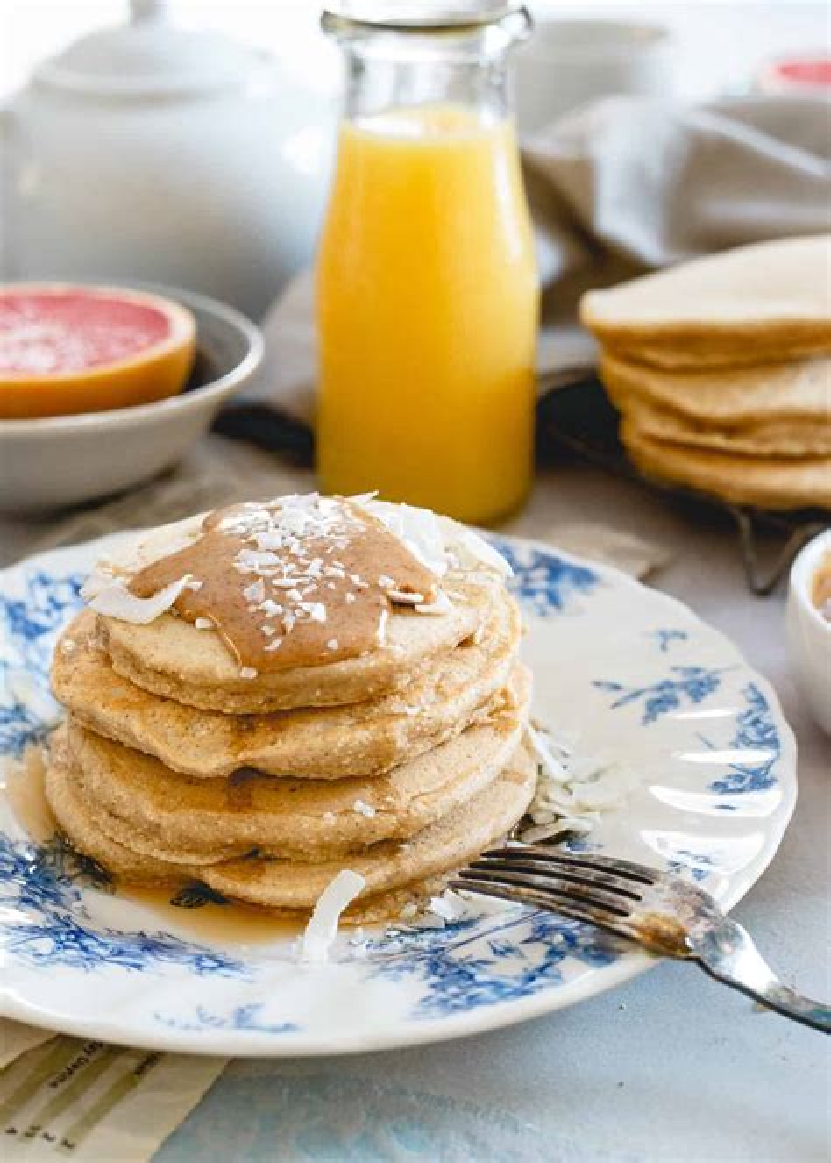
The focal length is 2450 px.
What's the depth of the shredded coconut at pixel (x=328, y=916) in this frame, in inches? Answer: 21.2 inches
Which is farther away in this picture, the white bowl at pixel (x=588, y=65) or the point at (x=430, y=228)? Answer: The white bowl at pixel (x=588, y=65)
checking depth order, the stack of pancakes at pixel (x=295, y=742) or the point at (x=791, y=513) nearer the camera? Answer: The stack of pancakes at pixel (x=295, y=742)
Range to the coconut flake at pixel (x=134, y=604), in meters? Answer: 0.566 meters
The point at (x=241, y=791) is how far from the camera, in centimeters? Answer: 55.2 centimeters
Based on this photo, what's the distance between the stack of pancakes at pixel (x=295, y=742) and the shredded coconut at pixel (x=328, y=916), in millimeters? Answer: 39 millimeters
